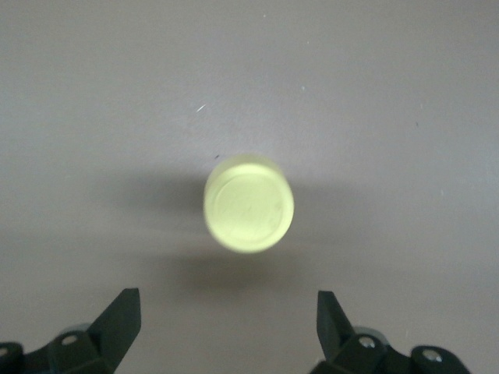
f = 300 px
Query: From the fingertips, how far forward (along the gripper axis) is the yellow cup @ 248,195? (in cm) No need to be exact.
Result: 3
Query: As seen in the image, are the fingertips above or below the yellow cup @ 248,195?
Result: Below
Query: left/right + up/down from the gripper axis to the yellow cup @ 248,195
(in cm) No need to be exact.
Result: 1 to the right, 5 up
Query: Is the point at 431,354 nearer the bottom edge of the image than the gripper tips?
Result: Yes
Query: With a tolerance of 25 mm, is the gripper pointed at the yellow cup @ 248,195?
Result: No
